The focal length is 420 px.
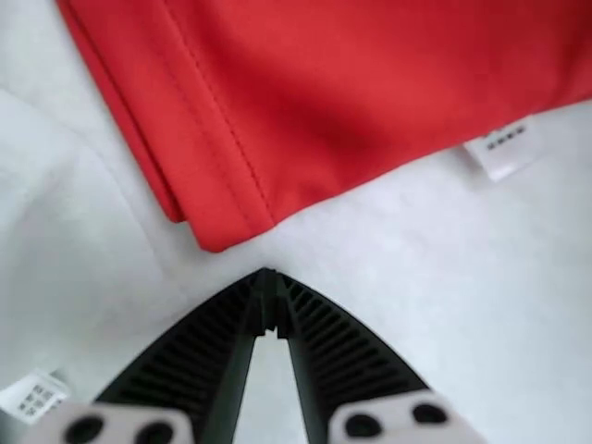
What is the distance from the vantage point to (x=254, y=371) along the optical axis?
0.133 m

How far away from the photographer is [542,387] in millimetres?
134

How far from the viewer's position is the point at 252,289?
11.3cm

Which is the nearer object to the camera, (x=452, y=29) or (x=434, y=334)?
(x=452, y=29)

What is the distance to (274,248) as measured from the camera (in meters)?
0.121

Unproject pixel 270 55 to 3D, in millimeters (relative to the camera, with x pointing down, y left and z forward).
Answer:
(-39, 6, 99)

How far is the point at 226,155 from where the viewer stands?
10.9cm

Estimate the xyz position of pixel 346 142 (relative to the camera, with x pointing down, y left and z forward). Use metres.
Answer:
(-0.021, -0.013, 0.108)

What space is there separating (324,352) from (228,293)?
1.32 inches

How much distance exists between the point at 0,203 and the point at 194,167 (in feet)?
0.176

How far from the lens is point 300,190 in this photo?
0.370 feet

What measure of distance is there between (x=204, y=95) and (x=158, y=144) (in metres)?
0.018

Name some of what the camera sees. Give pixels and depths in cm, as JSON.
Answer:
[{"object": "white label", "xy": [504, 153], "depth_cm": 11.0}]

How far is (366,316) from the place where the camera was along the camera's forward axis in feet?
0.419

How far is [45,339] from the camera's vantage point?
0.418 feet

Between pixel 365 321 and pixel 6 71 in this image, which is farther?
pixel 365 321

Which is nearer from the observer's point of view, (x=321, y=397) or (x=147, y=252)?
(x=321, y=397)

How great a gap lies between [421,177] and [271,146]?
41mm
